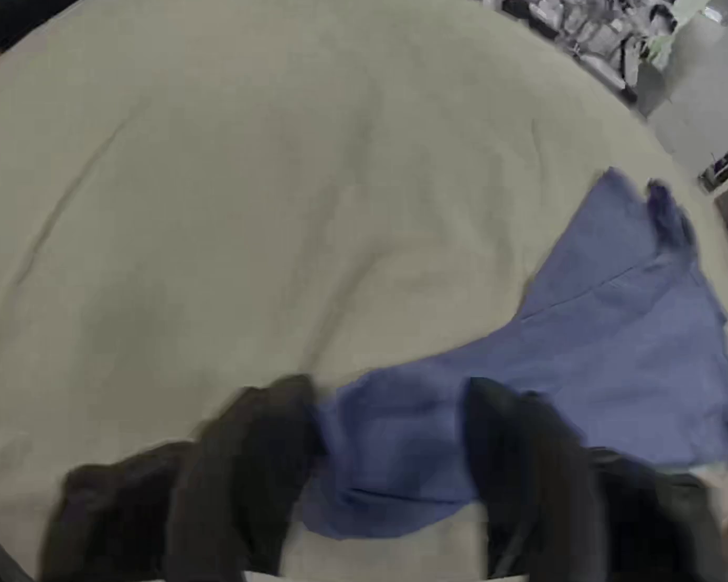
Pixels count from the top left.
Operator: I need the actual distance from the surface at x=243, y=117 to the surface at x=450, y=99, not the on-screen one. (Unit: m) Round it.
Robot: 0.19 m
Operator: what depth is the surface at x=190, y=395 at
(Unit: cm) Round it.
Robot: 11 cm
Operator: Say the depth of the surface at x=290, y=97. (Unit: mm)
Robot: 184 mm
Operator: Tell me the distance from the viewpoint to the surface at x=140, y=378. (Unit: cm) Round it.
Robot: 11 cm
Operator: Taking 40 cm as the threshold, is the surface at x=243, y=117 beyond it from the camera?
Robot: no
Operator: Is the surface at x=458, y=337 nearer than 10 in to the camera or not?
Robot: yes
